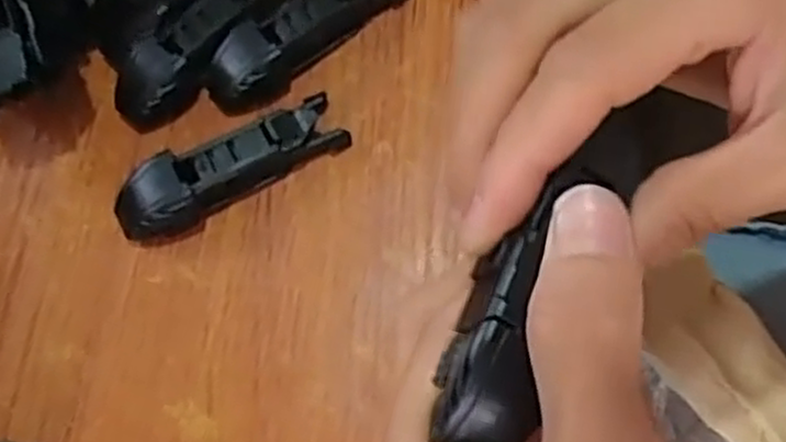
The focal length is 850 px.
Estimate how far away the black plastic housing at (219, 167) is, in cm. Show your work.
Endpoints: (116, 216), (328, 106)
Actual span ≈ 7.3 cm
Span in the image = √((328 - 116)² + (216 - 106)²) = 239 px
Depth = focal length × actual span / span in the image = 850 × 7.3 / 239 = 26.0 cm
